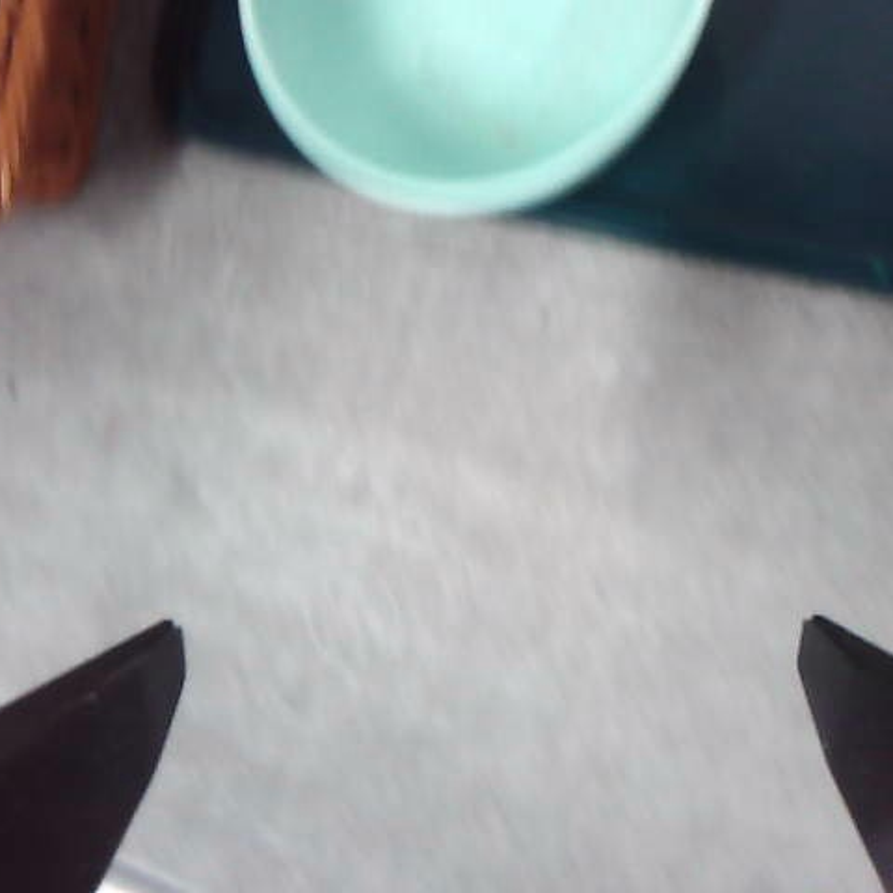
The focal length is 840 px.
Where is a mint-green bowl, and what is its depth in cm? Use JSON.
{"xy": [441, 106], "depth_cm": 25.6}
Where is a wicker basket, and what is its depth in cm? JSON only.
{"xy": [32, 131], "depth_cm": 23.9}
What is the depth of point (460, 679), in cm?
27.0
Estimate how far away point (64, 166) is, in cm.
28.0
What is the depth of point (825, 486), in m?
0.242
